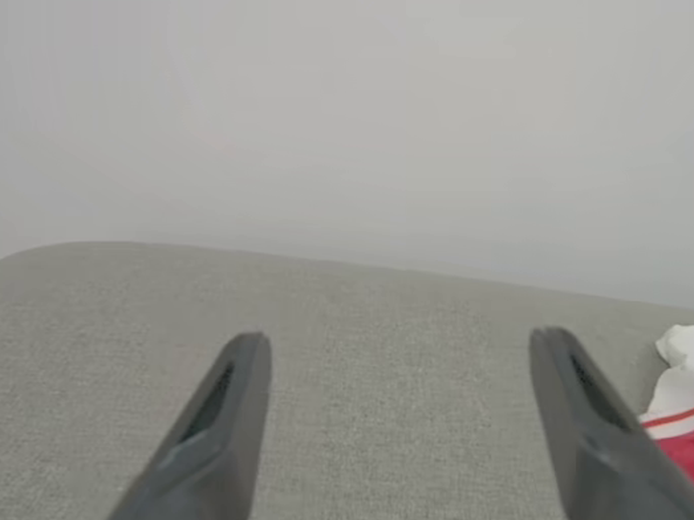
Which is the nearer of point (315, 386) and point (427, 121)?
point (315, 386)

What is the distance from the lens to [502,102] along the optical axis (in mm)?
575

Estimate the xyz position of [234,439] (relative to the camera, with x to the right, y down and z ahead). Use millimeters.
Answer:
(-14, 22, 81)

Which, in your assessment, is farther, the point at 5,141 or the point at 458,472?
the point at 5,141

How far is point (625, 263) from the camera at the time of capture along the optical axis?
2.123 feet

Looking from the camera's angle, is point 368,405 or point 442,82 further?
point 442,82

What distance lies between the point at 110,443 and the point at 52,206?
1.305 feet

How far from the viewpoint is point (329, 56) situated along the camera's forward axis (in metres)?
0.564

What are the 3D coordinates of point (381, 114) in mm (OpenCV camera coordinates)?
(32, -131, 586)

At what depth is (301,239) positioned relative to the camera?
650 mm

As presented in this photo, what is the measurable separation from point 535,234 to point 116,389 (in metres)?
0.429

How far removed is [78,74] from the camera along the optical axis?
58.5cm

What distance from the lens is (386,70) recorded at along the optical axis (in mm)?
567

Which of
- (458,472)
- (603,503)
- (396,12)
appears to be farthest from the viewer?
(396,12)

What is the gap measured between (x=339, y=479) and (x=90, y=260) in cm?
27.6

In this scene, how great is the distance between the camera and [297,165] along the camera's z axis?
24.16 inches

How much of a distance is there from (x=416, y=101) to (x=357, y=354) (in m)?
0.287

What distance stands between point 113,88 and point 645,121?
0.481m

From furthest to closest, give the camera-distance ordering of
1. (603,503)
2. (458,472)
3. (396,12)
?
(396,12), (458,472), (603,503)

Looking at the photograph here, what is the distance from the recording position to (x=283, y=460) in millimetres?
310

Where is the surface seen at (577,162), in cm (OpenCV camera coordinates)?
(21.9, -9.2, 59.8)

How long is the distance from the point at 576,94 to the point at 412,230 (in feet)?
0.653

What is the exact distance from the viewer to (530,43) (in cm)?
54.8
